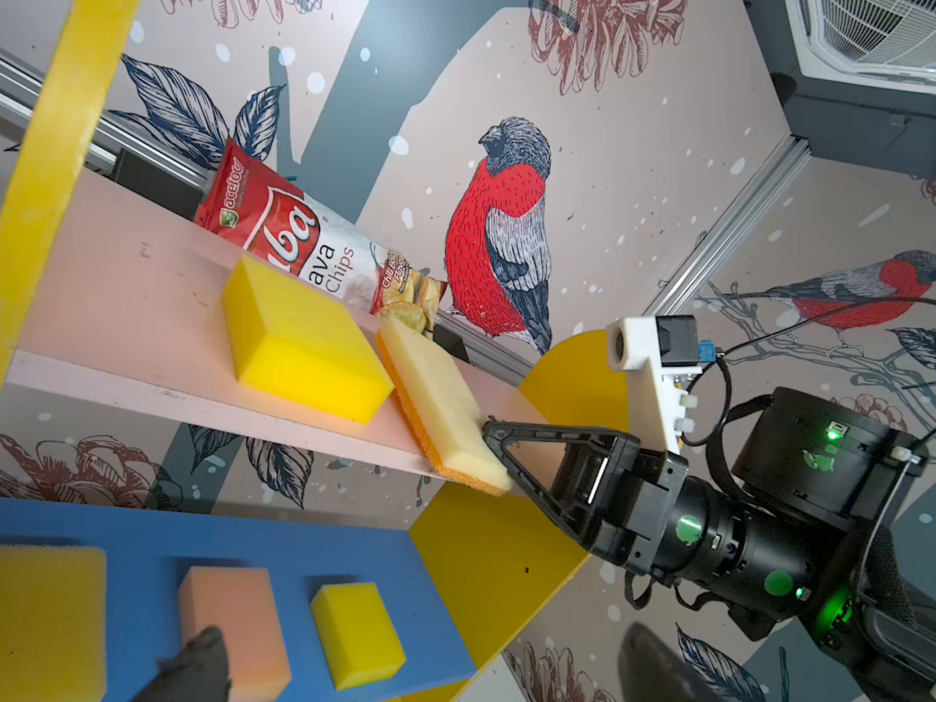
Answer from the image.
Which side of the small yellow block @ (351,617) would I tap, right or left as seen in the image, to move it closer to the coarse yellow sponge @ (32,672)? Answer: right
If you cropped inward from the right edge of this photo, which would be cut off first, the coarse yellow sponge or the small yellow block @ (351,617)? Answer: the small yellow block
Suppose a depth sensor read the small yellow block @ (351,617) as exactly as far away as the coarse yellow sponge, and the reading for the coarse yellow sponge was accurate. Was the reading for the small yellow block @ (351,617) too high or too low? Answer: too low
